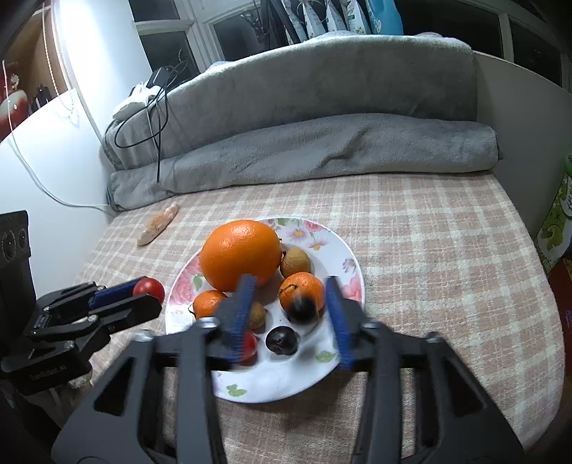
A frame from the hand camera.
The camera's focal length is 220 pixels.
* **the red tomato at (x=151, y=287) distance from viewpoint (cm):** 12
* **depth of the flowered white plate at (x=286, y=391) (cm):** 11
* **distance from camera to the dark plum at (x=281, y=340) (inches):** 6
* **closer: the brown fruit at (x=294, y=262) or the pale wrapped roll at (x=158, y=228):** brown fruit
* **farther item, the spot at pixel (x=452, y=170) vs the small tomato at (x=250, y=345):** spot at pixel (x=452, y=170)
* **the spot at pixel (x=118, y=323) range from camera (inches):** 4
